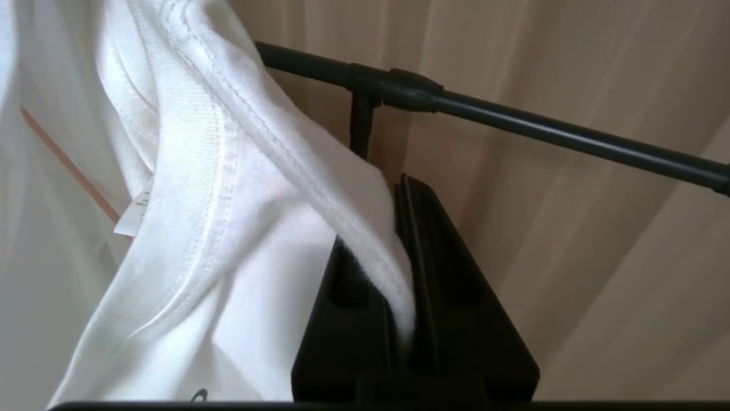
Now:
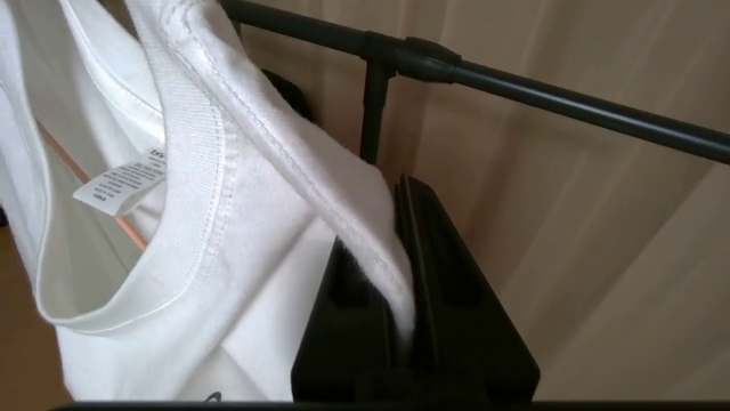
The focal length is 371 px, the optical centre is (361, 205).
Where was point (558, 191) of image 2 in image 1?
[538, 209]
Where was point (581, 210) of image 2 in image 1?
[561, 227]
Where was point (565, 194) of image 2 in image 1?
[545, 212]
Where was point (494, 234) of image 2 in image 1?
[479, 253]
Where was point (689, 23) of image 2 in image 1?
[648, 52]
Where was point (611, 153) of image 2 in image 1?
[586, 172]
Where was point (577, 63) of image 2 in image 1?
[550, 88]
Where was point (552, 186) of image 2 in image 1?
[532, 205]
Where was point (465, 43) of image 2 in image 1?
[444, 71]
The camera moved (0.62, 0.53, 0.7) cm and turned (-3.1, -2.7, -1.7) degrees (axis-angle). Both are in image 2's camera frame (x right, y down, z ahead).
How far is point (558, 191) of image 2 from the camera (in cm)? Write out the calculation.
Same point in image 1: (538, 209)
Lens distortion: small
With the camera's turn undone = (538, 209) rotated by (3.1, 2.7, 1.7) degrees = (560, 194)
Shift in y = 194 − 191 = 3 px, too small to triangulate
Depth ≈ 57.2 cm
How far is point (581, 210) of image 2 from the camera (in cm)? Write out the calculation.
Same point in image 1: (561, 227)
Lens distortion: small
With the camera's turn undone = (561, 227) rotated by (3.1, 2.7, 1.7) degrees = (583, 214)
Shift in y = 214 − 210 = 4 px, too small to triangulate
Depth ≈ 57.0 cm
